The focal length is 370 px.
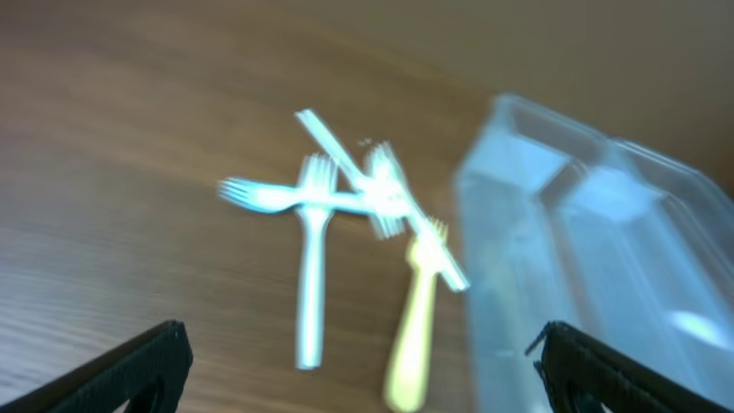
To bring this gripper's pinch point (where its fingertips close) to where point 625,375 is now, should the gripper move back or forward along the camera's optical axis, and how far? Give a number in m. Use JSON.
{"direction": "back", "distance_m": 0.029}

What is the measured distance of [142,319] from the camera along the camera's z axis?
20.8cm

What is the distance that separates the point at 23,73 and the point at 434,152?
14.84 inches

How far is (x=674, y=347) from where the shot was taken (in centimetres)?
34.6

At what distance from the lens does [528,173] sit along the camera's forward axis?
40.1cm

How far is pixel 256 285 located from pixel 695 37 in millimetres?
682

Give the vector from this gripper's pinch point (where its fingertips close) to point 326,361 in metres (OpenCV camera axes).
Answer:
(-0.024, 0.061, 0.133)

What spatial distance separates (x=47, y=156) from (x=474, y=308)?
0.33m

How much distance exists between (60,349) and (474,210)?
0.33 m

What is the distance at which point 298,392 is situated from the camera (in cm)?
21.2

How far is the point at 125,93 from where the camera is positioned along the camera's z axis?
12.57 inches

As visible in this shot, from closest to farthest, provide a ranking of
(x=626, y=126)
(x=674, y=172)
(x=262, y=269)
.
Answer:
1. (x=262, y=269)
2. (x=674, y=172)
3. (x=626, y=126)

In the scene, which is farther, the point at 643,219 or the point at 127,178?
the point at 643,219

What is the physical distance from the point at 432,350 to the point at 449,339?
0.057 feet

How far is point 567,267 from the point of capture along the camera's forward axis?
37.1 centimetres

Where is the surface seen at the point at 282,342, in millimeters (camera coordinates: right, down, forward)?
(-52, 83, 228)

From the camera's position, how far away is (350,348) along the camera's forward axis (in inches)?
9.44

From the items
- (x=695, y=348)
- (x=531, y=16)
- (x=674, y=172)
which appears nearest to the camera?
(x=695, y=348)

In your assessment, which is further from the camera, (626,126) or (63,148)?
(626,126)

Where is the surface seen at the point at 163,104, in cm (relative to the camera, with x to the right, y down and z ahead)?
(-18.0, -9.0, 32.6)

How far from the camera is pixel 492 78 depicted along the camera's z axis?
59.9cm

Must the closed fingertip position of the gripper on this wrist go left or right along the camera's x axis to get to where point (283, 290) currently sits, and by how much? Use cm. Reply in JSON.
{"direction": "left", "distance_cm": 5.5}

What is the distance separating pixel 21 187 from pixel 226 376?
0.18 m

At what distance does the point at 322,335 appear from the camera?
23.9cm

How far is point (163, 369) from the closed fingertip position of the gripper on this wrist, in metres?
0.05

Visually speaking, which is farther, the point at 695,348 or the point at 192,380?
the point at 695,348

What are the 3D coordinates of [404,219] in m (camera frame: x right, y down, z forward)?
(0.033, 0.011, 0.333)
